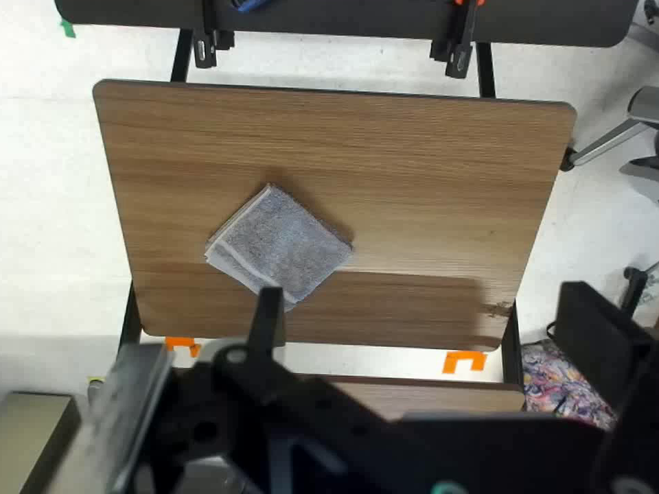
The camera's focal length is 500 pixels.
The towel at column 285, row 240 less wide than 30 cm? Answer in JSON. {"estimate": true}
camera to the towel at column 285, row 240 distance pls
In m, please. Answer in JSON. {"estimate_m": 0.725}
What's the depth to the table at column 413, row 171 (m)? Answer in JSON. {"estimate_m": 0.693}
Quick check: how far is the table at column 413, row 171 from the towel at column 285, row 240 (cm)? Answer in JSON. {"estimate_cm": 20.5}
